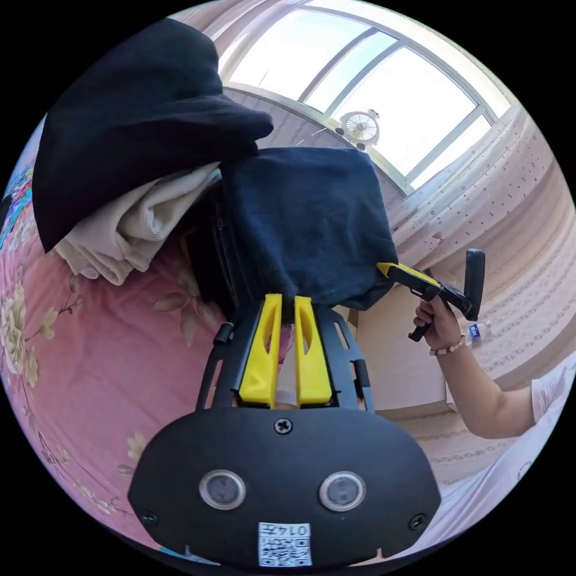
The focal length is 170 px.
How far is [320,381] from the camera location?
6.7 centimetres

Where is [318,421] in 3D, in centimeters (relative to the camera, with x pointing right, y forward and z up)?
(1.0, 4.7, -4.3)

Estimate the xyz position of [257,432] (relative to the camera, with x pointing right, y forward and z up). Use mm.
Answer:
(-11, 44, -45)

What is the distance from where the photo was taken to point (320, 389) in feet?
0.209

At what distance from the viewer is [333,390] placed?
6.3cm

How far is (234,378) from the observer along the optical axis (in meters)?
0.065

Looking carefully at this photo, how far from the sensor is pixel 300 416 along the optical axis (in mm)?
49

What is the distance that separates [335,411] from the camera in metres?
0.050

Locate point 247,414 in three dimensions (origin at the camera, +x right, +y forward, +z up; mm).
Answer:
(-15, 49, -42)

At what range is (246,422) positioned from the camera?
0.046 metres

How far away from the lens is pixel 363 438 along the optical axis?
0.134 feet

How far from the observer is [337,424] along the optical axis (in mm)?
46
